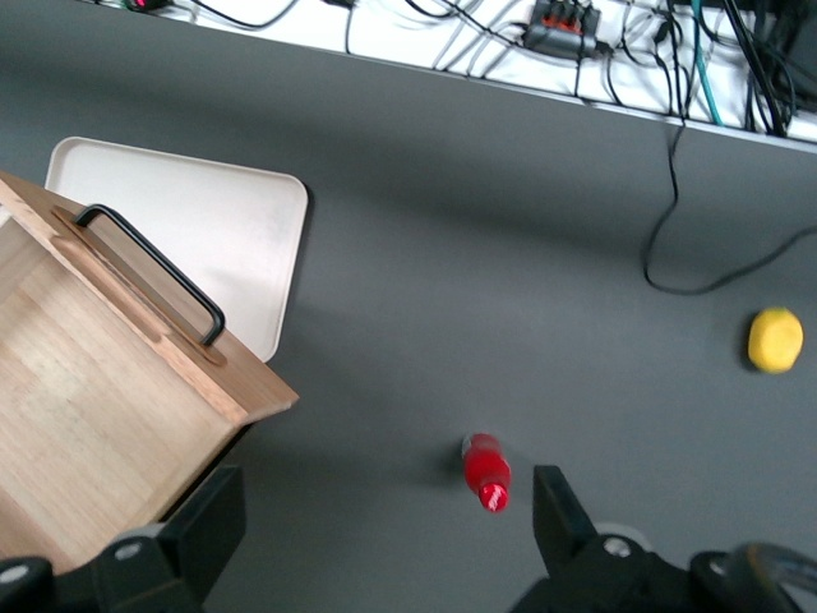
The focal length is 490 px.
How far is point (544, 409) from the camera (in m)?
0.665
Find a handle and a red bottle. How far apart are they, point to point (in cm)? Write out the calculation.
Handle: pixel (89, 213), depth ≈ 43.3 cm
Red bottle: pixel (487, 465), depth ≈ 53.7 cm
Difference in the image plane ≈ 44.8 cm
Depth difference = 53.7 − 43.3 = 10.4 cm
Total distance = √(difference in the image plane² + depth difference²) = √(44.8² + 10.4²) = 46.0 cm
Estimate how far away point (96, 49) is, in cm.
71.0
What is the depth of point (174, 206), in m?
0.697
